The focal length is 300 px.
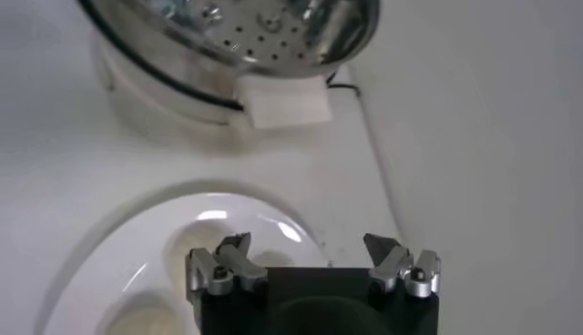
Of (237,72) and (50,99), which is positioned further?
(50,99)

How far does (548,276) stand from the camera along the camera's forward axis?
1.150ft

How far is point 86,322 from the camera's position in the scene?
0.896ft

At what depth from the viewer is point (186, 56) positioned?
24.9cm

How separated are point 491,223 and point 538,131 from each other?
5.16 inches

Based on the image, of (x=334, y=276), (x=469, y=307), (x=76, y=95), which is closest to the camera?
(x=334, y=276)

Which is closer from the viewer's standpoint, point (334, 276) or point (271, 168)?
point (334, 276)

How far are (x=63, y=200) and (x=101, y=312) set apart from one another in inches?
4.93

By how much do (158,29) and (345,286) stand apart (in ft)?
0.749

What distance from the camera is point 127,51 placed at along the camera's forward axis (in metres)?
0.260

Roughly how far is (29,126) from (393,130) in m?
0.506

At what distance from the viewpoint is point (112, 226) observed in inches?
12.94

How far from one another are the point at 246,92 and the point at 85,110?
23.5 centimetres

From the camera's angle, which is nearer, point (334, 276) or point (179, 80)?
point (334, 276)

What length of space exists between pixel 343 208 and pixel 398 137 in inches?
6.42

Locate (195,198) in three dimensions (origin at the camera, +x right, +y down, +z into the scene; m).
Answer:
(-0.116, 0.032, 0.351)

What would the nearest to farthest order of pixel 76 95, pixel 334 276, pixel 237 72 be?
pixel 334 276, pixel 237 72, pixel 76 95

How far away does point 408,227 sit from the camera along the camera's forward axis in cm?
50.1

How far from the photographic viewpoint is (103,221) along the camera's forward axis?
0.326m

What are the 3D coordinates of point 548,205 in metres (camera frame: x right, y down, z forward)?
(0.286, 0.038, 0.337)

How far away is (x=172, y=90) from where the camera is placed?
0.289m

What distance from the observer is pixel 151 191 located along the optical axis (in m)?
0.358

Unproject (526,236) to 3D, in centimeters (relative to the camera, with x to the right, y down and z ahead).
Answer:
(28.0, 7.9, 36.1)
